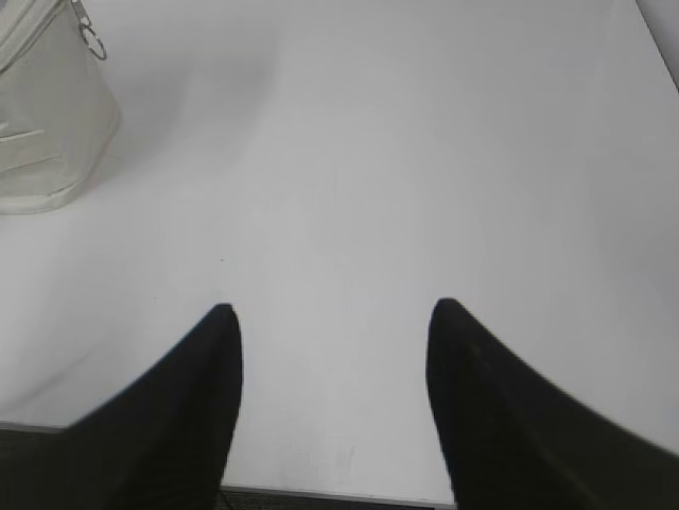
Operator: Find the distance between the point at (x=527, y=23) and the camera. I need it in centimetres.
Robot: 50.4 centimetres.
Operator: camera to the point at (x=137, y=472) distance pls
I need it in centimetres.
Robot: 6.2 centimetres.
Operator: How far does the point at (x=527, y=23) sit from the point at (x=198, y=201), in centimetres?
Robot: 35.5 centimetres.
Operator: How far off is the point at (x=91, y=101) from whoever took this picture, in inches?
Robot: 15.5 inches.
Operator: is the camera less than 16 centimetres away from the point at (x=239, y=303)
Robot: No.
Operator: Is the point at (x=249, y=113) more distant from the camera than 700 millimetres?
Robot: No.
